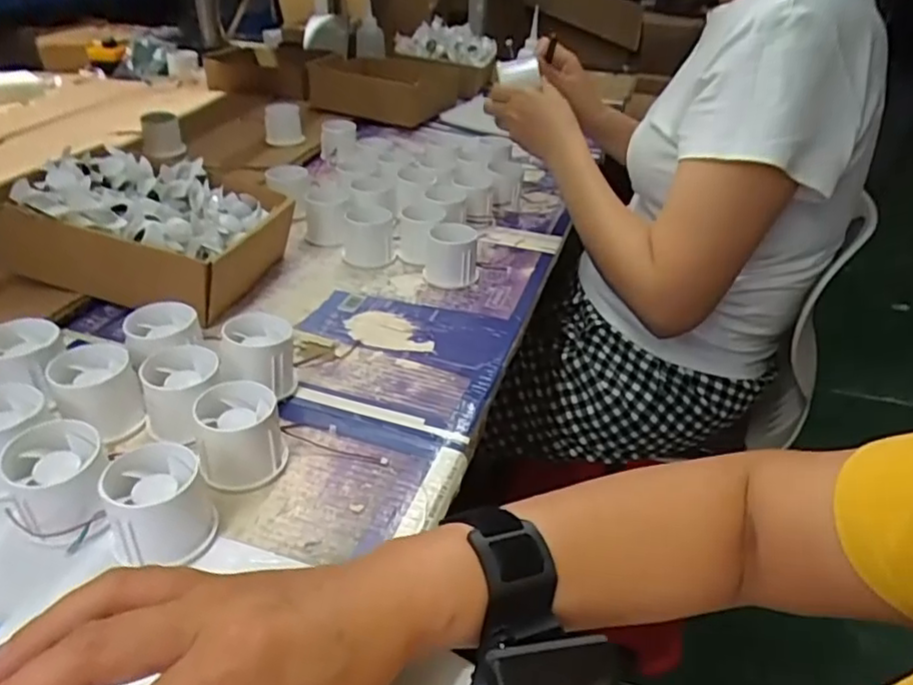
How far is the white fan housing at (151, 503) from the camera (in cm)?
37.1
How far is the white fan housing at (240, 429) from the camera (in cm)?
42.1
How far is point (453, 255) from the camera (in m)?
0.639
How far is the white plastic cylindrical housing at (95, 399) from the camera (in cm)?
44.6
